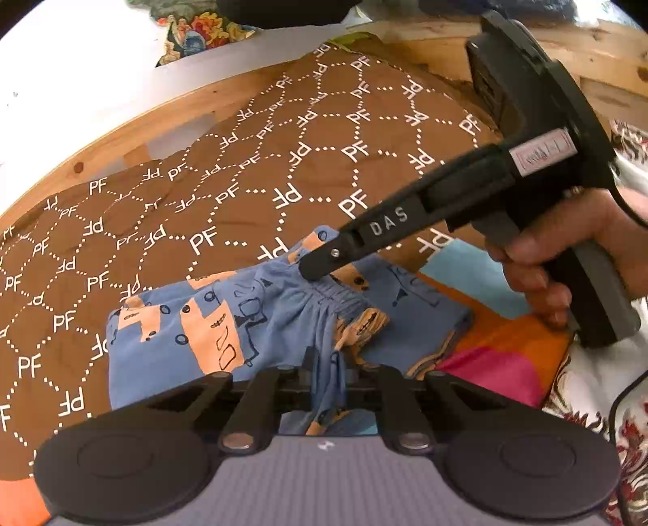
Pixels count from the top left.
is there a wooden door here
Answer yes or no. no
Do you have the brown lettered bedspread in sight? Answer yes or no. yes
